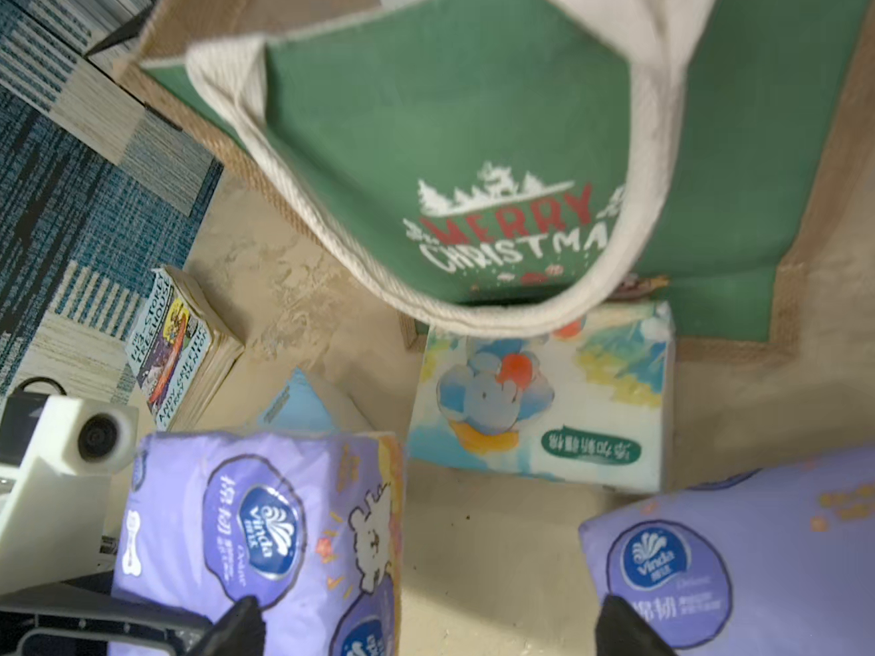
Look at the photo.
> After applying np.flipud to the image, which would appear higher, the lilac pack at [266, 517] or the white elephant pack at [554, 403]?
the lilac pack
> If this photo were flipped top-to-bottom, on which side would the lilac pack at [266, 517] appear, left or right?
left
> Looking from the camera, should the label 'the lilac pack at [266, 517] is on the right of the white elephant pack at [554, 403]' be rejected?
yes
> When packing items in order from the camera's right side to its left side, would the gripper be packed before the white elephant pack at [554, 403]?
no
